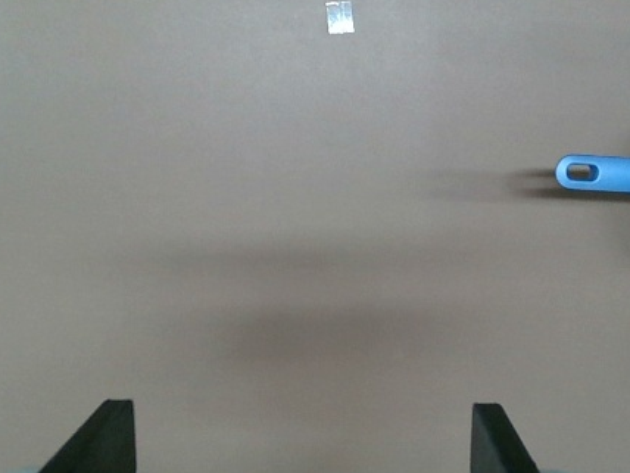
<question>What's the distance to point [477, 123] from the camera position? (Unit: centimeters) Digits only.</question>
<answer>55.6</answer>
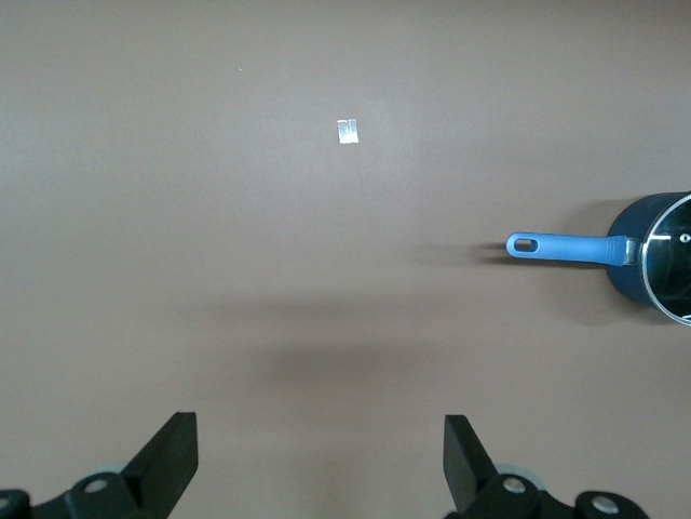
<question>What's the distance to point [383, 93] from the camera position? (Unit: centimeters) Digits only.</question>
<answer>54.6</answer>
